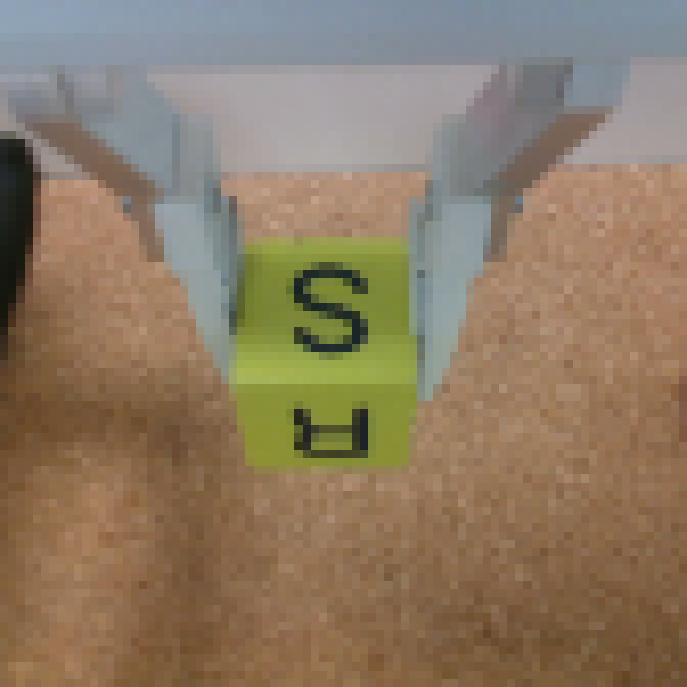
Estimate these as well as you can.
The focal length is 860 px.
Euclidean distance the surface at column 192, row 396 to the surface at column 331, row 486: 7.7 cm
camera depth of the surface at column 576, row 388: 38.8 cm
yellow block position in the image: column 314, row 347
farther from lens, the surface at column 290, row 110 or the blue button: blue button not found
